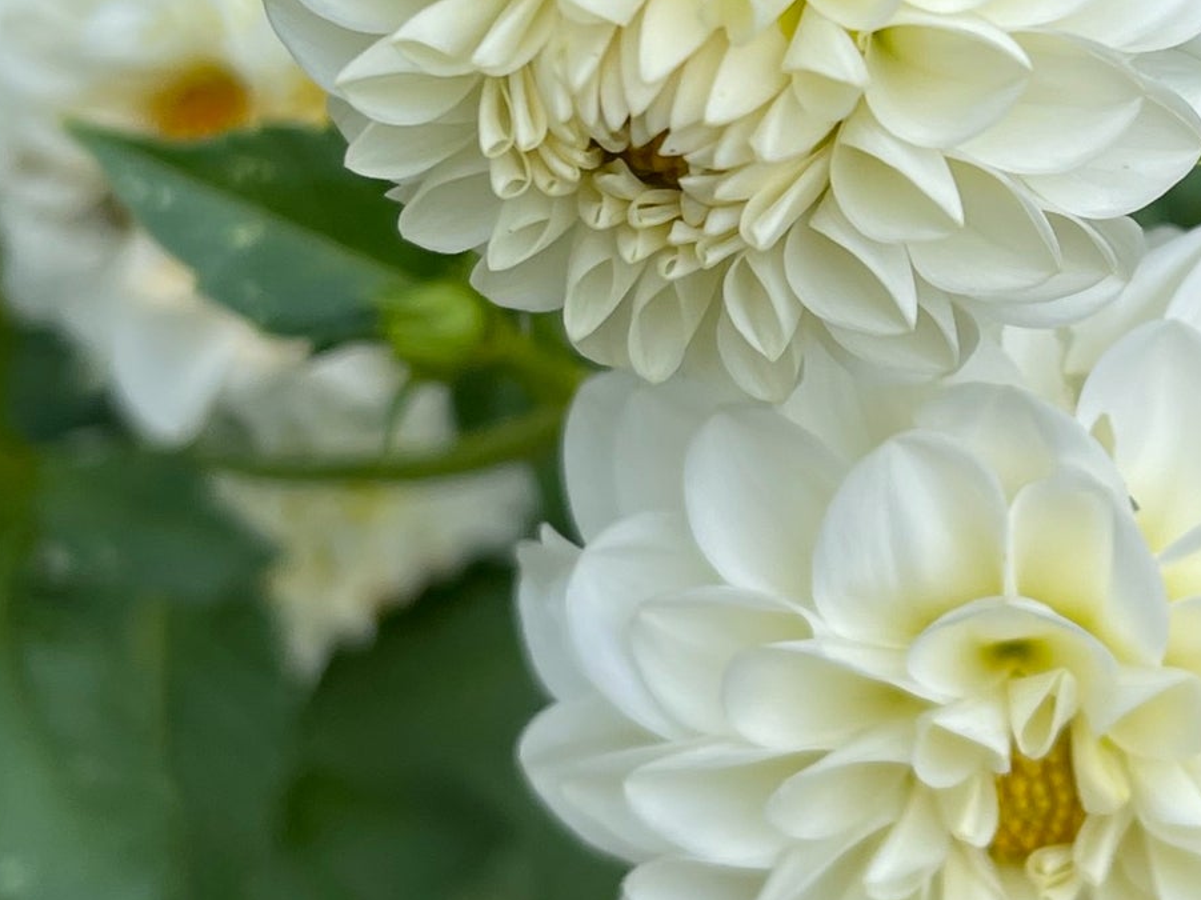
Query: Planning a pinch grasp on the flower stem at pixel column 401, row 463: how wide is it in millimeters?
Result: 3 mm
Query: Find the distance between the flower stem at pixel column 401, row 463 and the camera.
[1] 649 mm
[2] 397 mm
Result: 2
